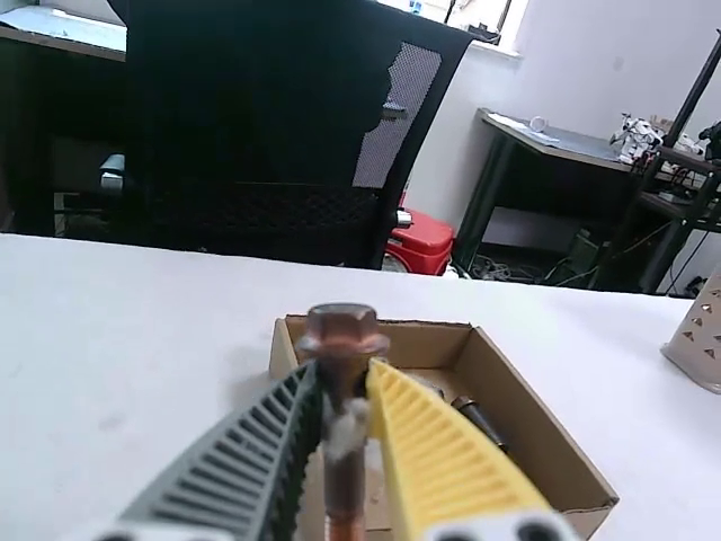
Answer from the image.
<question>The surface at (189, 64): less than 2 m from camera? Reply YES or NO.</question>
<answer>YES.</answer>
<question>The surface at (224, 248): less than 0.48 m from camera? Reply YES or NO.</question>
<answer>NO.</answer>
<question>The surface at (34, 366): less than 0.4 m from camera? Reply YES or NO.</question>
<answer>YES.</answer>
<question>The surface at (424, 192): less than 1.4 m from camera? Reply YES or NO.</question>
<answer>NO.</answer>
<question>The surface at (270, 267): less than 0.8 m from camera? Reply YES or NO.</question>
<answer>YES.</answer>
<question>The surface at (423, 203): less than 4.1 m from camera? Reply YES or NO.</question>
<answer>YES.</answer>
